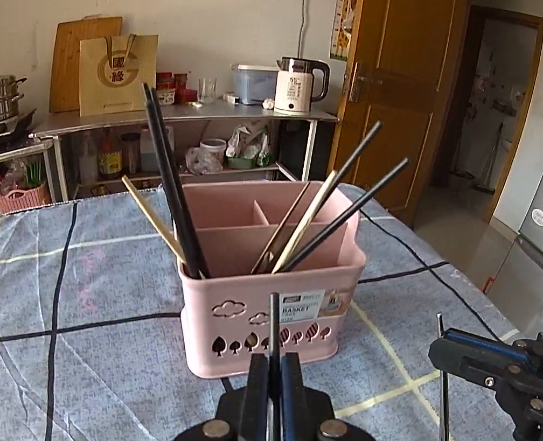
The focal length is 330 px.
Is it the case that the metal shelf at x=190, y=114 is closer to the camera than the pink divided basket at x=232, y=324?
No
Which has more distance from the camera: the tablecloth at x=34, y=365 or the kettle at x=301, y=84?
The kettle, it's more distant.
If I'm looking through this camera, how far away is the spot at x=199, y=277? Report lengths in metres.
It's about 0.24 m away.
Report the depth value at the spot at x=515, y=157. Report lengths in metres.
I'd say 2.25 m.
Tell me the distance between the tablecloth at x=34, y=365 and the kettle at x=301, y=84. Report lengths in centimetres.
Best guess: 125 cm.
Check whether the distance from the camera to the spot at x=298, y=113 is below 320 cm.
Yes
